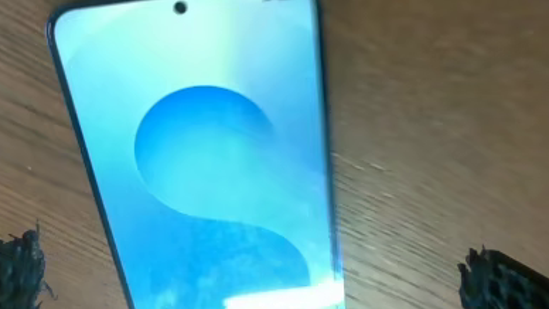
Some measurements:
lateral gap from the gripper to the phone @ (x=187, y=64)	left 0.8 inches
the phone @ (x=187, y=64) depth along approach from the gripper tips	2.1 inches
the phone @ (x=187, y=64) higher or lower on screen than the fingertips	higher
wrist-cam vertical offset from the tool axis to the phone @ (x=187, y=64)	up 1.0 inches
